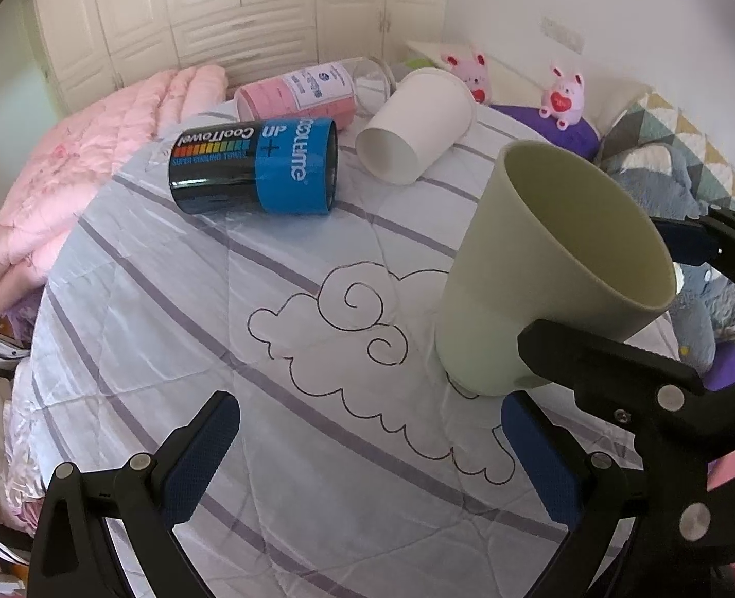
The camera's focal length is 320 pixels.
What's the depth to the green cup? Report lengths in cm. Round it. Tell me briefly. Somewhere near 7 centimeters.
